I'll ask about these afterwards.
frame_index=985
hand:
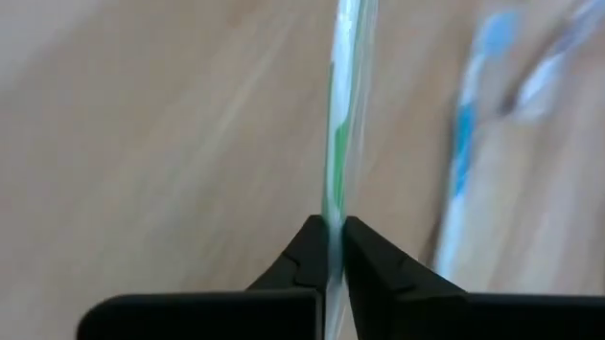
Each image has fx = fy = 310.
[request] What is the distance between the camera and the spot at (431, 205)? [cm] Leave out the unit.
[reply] 16.3
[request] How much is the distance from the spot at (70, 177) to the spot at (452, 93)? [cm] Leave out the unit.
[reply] 19.3
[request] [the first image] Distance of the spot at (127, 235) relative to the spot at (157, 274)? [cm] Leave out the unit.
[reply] 1.8
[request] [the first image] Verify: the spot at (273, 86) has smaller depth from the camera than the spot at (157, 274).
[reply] no
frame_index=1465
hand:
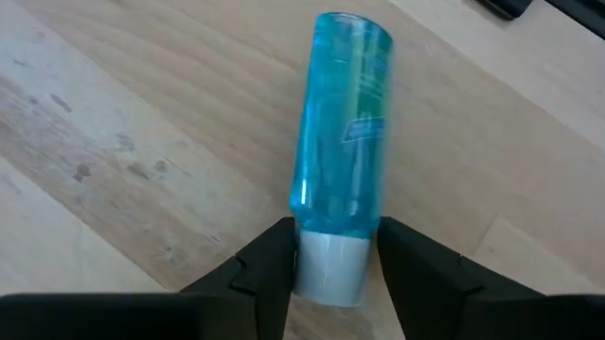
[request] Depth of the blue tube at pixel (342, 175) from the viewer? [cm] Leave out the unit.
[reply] 8.9
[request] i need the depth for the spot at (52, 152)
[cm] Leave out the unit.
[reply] 11.0
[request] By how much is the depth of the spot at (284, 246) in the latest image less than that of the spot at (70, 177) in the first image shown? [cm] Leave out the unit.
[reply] 2.8
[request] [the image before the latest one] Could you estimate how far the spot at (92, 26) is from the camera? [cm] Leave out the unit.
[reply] 12.4
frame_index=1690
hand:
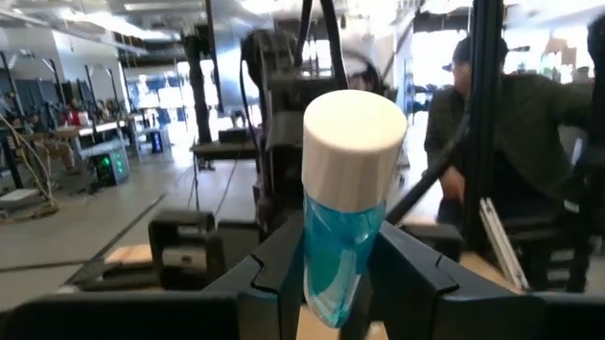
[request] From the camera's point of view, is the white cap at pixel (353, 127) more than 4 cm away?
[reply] yes
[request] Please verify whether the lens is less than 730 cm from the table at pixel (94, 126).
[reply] yes
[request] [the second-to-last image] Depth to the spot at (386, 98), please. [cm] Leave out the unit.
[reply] 9.8
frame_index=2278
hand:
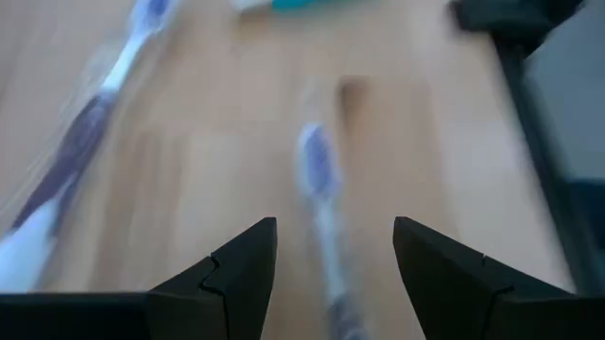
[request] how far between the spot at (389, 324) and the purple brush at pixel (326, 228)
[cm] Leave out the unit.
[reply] 4.1
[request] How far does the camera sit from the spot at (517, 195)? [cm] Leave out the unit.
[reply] 13.7
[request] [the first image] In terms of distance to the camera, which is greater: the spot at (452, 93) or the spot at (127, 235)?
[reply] spot at (452, 93)
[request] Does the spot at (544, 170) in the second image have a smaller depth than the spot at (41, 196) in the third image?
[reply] yes
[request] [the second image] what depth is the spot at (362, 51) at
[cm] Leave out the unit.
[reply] 9.2
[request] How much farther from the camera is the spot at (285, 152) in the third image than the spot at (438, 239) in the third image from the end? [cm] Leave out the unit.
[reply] 12.4
